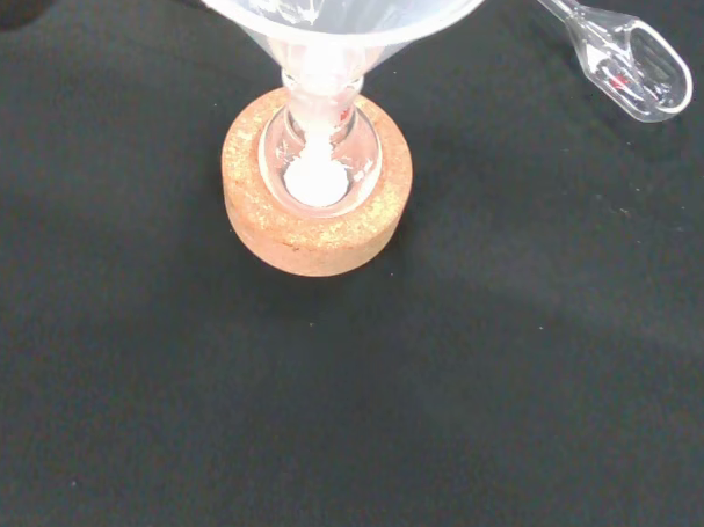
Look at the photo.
What depth would a depth sensor at the camera report for pixel (646, 158)? Tell me briefly.
The depth of pixel (646, 158) is 35.2 centimeters.
What depth would a depth sensor at the camera report for pixel (599, 453)? Tell me briefly.
The depth of pixel (599, 453) is 29.2 centimeters.
What depth would a depth sensor at the camera report for pixel (561, 410)? Tell me briefly.
The depth of pixel (561, 410) is 29.7 centimeters.
